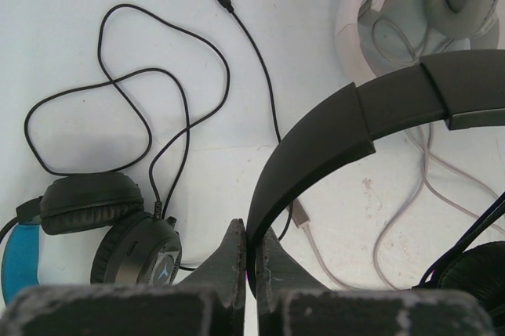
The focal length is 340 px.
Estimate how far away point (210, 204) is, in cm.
40.8
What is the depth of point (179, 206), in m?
0.408
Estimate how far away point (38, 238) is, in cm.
39.2
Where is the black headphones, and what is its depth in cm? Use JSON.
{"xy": [481, 88], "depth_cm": 7.5}
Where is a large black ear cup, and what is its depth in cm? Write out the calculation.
Location: (88, 200)
Opposite edges: (86, 174), (94, 228)
Apparent size = √((94 − 86)² + (228 − 174)²) = 55 px
True size ≈ 5.4 cm
Depth = focal length × true size ÷ apparent size = 340 × 5.4 ÷ 55 = 33.4 cm
